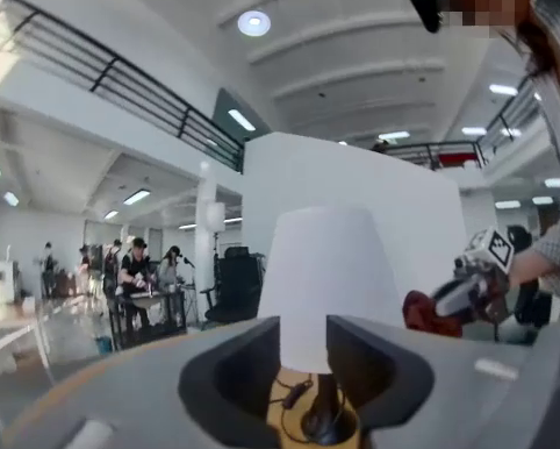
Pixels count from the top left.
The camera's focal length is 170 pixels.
Estimate the distance that separates the shade @ (325, 284) and the spot at pixel (364, 108). Report lengths in centimeters. No need to be exact.
629cm
Please report the distance between the lens and the shade @ (325, 284). Report lengths in centimeters. No need to be exact.
16cm
Looking at this photo, would you say the spot at pixel (364, 108) is nearer to the camera than the spot at pixel (407, 243)? (yes/no)
no
Camera-to-spot at pixel (275, 123) range, in centimeters? No need to be exact.
507cm
Can you tell how far the spot at pixel (353, 178) is from the camera, in centimeters? No need to be exact.
251cm
Would you say the spot at pixel (152, 197) or the spot at pixel (193, 121) is farther from the camera?
the spot at pixel (152, 197)
